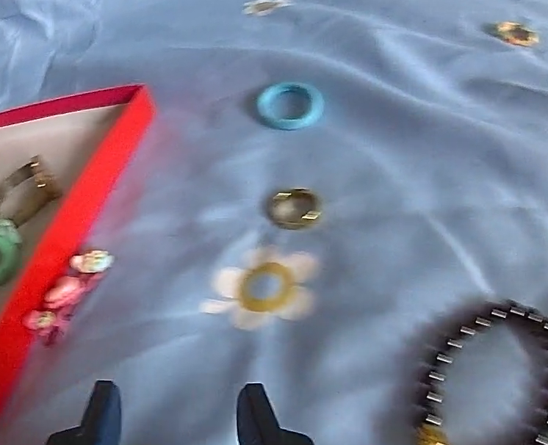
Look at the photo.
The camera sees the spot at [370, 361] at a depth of 157 mm.
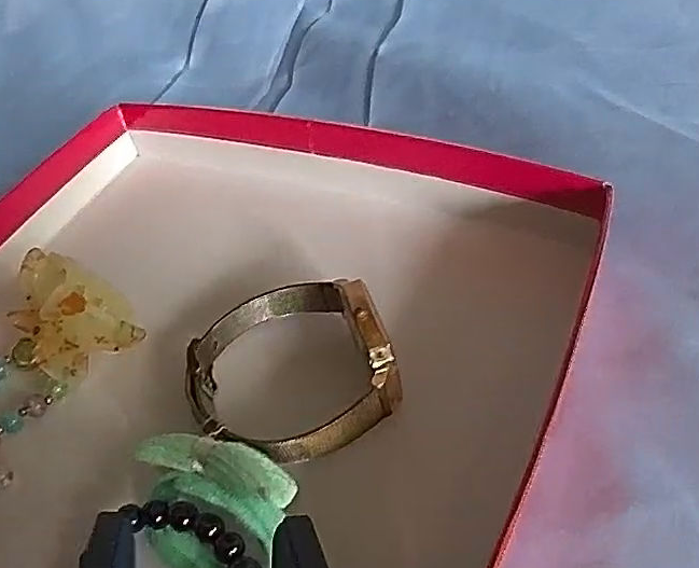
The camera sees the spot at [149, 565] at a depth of 151 mm.
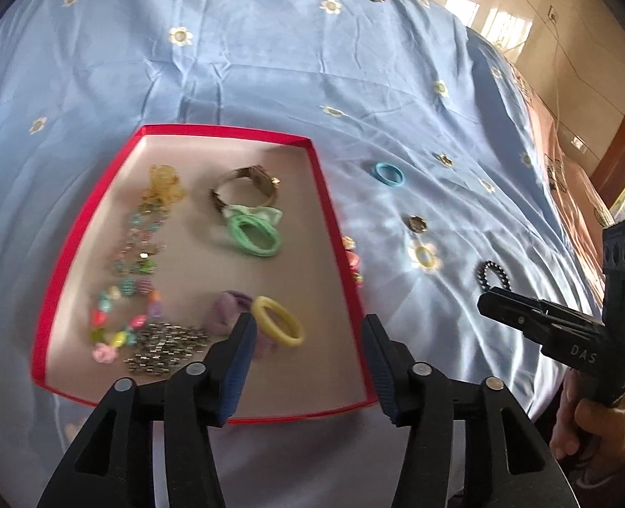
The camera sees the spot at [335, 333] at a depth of 171 mm.
